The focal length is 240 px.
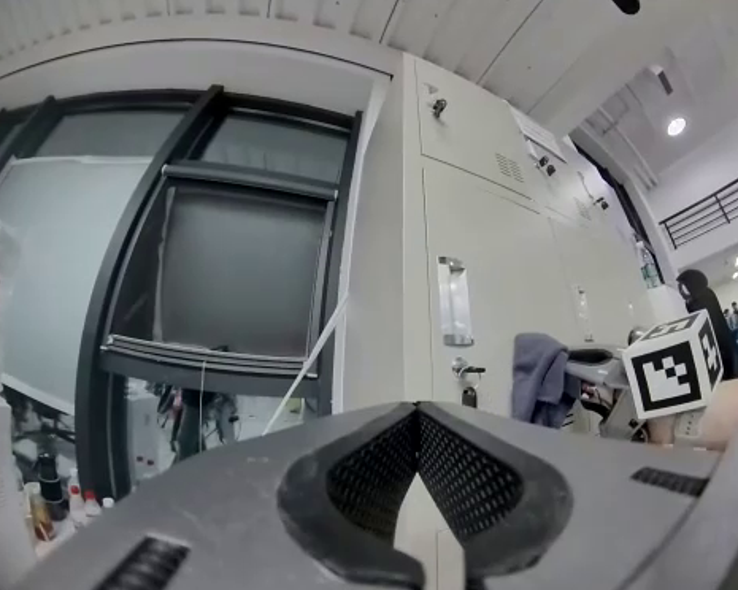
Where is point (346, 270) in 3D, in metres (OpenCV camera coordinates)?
(-0.075, -0.082, 0.803)

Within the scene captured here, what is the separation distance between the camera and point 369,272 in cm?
42.5

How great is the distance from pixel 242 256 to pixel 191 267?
0.238m

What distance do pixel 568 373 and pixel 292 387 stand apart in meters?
0.571

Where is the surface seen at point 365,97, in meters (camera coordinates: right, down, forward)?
(-0.067, -1.211, 1.220)

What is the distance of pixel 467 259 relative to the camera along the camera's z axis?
28.8cm

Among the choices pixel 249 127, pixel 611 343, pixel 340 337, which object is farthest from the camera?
pixel 249 127

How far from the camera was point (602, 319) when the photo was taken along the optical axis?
345 millimetres

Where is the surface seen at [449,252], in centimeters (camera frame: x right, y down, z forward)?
(10.0, -5.3, 28.3)

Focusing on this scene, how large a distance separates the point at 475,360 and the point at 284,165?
1.466m

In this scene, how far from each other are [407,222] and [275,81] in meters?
1.615

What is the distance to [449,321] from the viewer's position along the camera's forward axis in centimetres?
25.4

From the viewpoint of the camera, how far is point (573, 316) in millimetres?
319

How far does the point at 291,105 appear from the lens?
50.15 inches

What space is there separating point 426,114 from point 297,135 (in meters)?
1.324

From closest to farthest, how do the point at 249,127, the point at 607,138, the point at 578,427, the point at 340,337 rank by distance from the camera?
the point at 578,427, the point at 340,337, the point at 249,127, the point at 607,138

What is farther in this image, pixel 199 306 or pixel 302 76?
pixel 302 76

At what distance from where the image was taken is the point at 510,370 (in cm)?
25.6

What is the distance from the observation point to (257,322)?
3.182 feet

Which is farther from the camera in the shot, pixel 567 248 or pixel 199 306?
pixel 199 306

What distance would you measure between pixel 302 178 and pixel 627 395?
1261 mm

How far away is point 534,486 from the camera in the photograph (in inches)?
1.64

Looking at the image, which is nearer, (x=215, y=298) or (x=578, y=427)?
(x=578, y=427)
